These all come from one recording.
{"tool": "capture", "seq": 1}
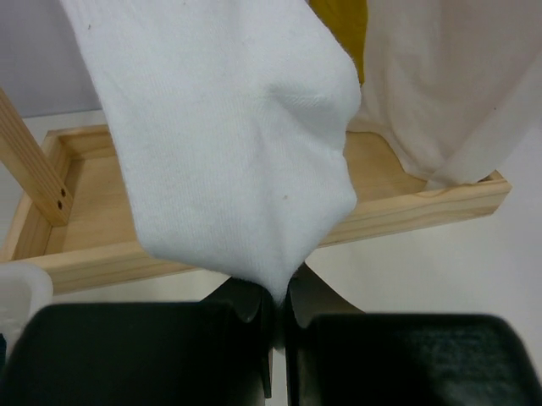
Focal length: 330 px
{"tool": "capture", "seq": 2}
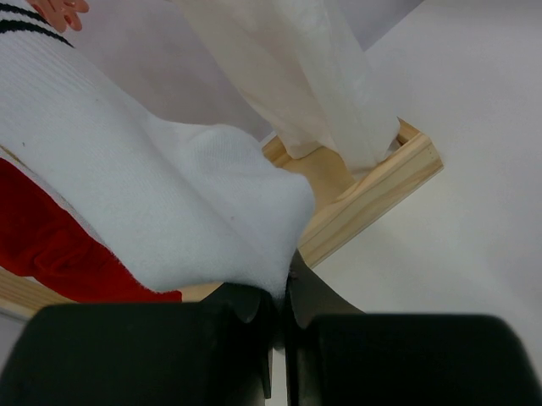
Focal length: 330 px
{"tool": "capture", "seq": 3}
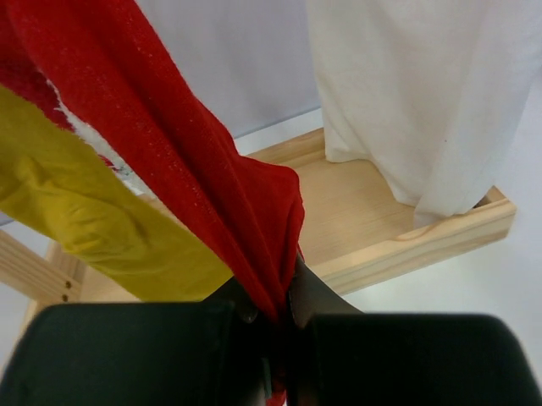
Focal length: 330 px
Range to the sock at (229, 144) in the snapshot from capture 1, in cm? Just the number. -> 8.9
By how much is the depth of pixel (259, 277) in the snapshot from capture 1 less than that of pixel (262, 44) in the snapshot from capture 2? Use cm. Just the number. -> 27.2
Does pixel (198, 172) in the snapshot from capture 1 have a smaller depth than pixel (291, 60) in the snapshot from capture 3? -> Yes
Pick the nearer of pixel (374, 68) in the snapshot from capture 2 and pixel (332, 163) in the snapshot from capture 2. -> pixel (332, 163) in the snapshot from capture 2
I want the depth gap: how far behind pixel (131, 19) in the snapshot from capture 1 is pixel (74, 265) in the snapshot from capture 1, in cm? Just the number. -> 23.3
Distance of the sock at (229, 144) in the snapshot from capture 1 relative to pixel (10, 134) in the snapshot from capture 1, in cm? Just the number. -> 34.4
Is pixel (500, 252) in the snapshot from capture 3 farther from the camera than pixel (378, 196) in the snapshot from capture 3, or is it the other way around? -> pixel (378, 196) in the snapshot from capture 3
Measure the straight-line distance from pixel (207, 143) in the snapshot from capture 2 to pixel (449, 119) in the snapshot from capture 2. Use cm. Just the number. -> 40.1
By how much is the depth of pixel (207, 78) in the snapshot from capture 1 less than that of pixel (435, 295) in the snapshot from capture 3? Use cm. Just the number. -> 24.9
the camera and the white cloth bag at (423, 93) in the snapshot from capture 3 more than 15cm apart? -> Yes
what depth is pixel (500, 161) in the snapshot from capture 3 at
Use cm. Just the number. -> 27.4
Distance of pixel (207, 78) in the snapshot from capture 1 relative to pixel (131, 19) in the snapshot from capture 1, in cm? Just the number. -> 2.5
